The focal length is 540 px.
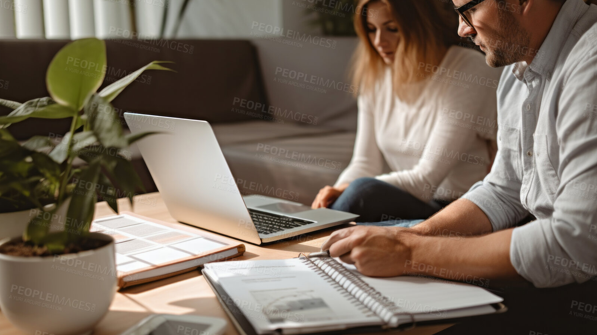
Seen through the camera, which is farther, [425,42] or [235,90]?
[235,90]

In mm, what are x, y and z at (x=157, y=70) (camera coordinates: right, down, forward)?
(-768, -525, 2907)

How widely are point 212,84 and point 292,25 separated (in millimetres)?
830

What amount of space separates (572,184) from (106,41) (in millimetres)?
2443

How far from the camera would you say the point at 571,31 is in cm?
96

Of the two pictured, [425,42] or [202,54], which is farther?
[202,54]

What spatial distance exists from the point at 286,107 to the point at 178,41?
0.72 m

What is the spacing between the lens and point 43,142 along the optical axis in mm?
624

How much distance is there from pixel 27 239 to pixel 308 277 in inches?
15.3

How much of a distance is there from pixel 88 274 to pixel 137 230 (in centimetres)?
48

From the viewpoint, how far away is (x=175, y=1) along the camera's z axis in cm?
440

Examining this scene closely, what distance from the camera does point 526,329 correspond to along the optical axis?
0.91m

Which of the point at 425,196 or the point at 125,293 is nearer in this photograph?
the point at 125,293

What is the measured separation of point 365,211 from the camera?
156 cm

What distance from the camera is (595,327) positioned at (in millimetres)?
900

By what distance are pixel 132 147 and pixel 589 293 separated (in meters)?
1.80

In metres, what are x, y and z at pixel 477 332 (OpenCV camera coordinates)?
(0.32, 0.29, 0.95)

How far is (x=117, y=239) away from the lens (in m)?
1.01

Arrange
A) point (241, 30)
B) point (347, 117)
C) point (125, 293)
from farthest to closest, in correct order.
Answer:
point (241, 30) → point (347, 117) → point (125, 293)

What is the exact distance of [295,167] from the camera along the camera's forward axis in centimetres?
222

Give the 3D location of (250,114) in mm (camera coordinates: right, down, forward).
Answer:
(-295, -328, 3306)

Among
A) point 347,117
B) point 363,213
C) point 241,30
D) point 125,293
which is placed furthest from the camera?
point 241,30

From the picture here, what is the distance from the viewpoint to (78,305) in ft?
1.99
